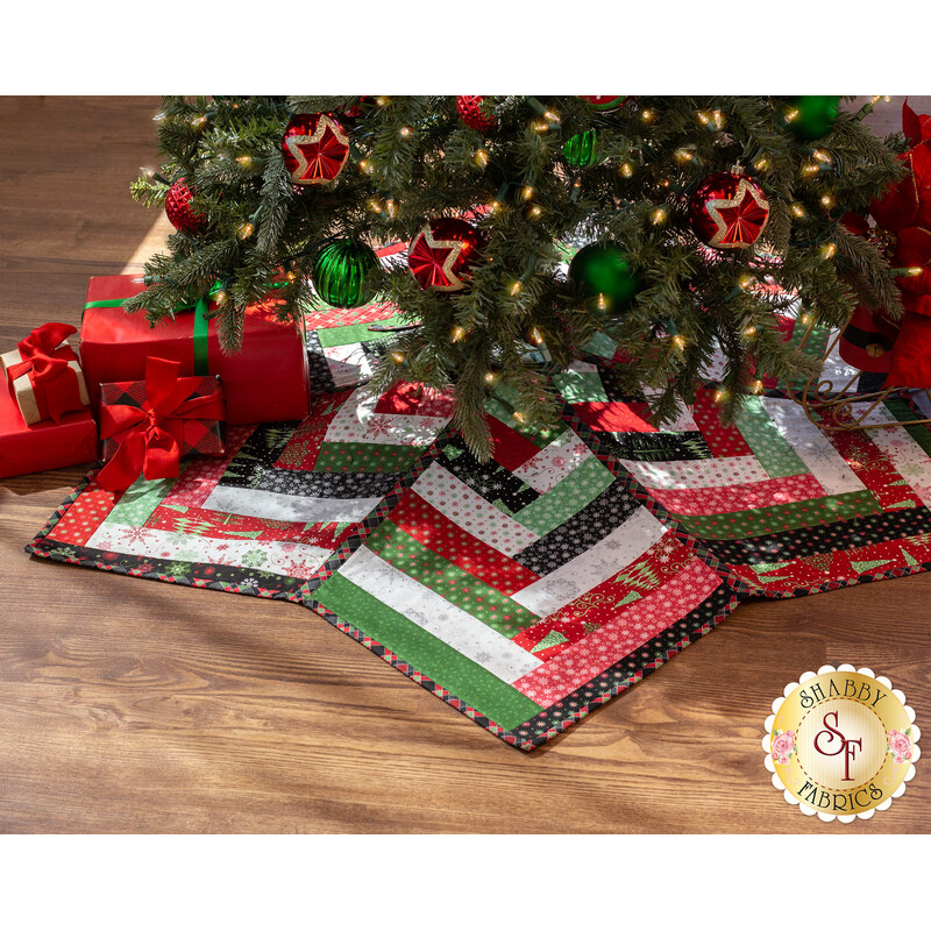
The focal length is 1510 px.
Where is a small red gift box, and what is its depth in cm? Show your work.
Location: (197, 352)
Opposite edges: (83, 321), (308, 382)
Size in the image = √((308 − 83)² + (382 − 321)²) = 233 px
True size ≈ 25.5 cm
Distance from the camera = focal length × true size ÷ size in the image = 1510 × 25.5 ÷ 233 = 165.3 cm
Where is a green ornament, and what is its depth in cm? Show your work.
Location: (604, 276)
Opposite edges: (580, 249), (631, 301)
Size in the image = √((631 − 580)² + (301 − 249)²) = 73 px
True size ≈ 7.2 cm
Distance from the camera = focal length × true size ÷ size in the image = 1510 × 7.2 ÷ 73 = 148.9 cm
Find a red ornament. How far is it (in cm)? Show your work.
Location: (729, 211)
Opposite edges: (689, 206), (768, 215)
Size in the image = √((768 − 689)² + (215 − 206)²) = 80 px
True size ≈ 7.5 cm
Distance from the camera = focal length × true size ÷ size in the image = 1510 × 7.5 ÷ 80 = 141.6 cm
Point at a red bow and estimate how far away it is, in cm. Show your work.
Location: (154, 426)
Opposite edges: (105, 488), (194, 375)
Size in the image = √((194 − 105)² + (488 − 375)²) = 144 px
True size ≈ 15.5 cm
Distance from the camera = focal length × true size ÷ size in the image = 1510 × 15.5 ÷ 144 = 162.5 cm
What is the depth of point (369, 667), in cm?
148.1
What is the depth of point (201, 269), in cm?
154.4
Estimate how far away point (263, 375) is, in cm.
166.0
